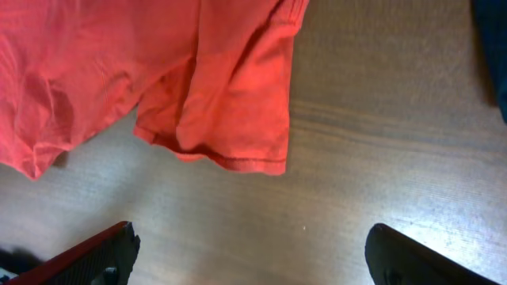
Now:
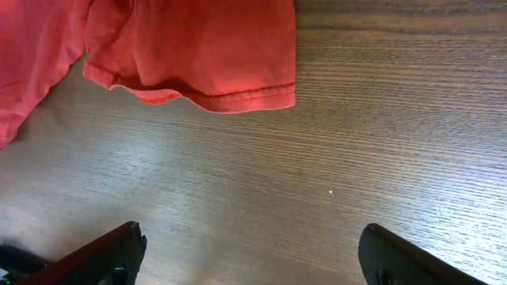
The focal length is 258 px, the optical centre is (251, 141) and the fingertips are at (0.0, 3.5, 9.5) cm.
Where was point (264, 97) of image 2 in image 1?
[265, 165]
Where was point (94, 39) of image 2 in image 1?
[145, 111]
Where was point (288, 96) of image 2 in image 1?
[281, 166]
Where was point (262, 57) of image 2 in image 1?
[267, 140]
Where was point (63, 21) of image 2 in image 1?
[118, 92]
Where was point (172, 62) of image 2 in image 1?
[204, 136]
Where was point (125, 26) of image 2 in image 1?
[169, 104]
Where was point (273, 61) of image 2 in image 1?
[273, 144]
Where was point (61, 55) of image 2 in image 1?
[110, 113]
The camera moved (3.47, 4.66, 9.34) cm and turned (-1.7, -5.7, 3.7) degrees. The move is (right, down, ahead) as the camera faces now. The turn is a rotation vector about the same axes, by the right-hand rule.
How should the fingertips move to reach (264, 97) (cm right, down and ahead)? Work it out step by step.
Match in image 1: (265, 165)
Lens distortion: small
With the camera's turn undone = (265, 165) rotated by (1.7, 5.7, -3.7) degrees = (292, 156)
Disparity in y = 156 - 97 = 59 px
Pixels from centre = 156 - 141 = 15 px
Depth = (focal length * move down - pixels from centre * move ahead) / disparity = (258 * 4.66 - 15 * 9.34) / 59 = (1202.28 - 140.1) / 59 = 1062.18 / 59 = 18.0 cm
Right of the camera = (x - centre x) * depth / focal length = (264 - 251) * 18.0 / 258 = 0.9 cm
Down from the camera = (y - centre y) * depth / focal length = (97 - 141) * 18.0 / 258 = -3.1 cm
From the fingertips = (right, down, depth) - fingertips = (0.9, -3.1, 18.0) - (0.0, 3.5, 9.5) = (0.9, -6.6, 8.5) cm
Between the fingers? no
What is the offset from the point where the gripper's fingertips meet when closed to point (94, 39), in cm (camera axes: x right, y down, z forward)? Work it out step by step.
Match in image 1: (145, 111)
Lens distortion: small
With the camera's turn undone = (145, 111) rotated by (1.7, 5.7, -3.7) degrees = (172, 110)
Disparity in x = 172 - 94 = 78 px
Pixels from centre = 172 - 251 = -79 px
Depth = (focal length * move right - pixels from centre * move ahead) / disparity = (258 * 3.47 - (-79) * 9.34) / 78 = (895.26 - (-737.86)) / 78 = 1633.12 / 78 = 20.9 cm
Right of the camera: about -12.8 cm
Down from the camera: about -8.4 cm
From the fingertips = (right, down, depth) - fingertips = (-12.8, -8.4, 20.9) - (0.0, 3.5, 9.5) = (-12.8, -11.9, 11.4) cm
Between the fingers? no
